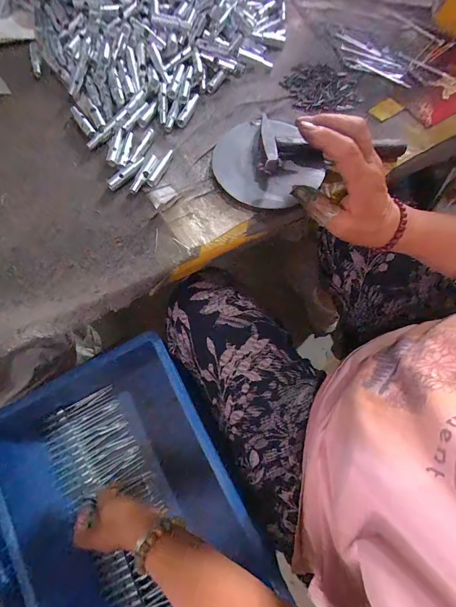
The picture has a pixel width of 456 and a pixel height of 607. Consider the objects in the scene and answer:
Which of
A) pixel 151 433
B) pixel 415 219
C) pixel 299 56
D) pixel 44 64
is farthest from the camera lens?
pixel 151 433

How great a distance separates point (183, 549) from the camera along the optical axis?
359 millimetres

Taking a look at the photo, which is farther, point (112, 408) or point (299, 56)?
point (112, 408)

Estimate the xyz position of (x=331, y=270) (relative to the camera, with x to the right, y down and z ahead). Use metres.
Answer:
(0.179, -0.058, 0.518)

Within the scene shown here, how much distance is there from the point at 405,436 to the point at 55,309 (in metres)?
0.32

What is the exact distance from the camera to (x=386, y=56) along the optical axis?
0.44 m

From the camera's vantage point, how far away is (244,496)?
1.310ft

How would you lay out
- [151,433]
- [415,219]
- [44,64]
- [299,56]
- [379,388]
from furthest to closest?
[151,433] → [299,56] → [44,64] → [415,219] → [379,388]

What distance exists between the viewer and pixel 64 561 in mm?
455

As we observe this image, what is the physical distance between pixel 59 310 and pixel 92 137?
0.21 m

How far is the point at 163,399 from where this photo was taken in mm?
550

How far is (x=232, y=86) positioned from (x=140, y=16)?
0.483 ft

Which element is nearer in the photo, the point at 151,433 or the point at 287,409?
the point at 287,409

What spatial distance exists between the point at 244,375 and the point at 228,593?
0.743 feet

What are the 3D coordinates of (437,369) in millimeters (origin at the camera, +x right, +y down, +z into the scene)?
(186, 59, 266)

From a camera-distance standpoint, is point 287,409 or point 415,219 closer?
point 415,219

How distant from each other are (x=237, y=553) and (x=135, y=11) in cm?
78.3

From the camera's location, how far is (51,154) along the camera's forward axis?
0.35m

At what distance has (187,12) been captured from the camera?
0.38 metres

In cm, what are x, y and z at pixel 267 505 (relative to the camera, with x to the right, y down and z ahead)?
(5.1, 26.3, 38.9)

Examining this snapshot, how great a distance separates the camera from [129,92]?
35.8 centimetres

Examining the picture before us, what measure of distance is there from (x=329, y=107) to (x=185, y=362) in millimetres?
401

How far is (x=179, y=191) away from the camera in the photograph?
0.34 m
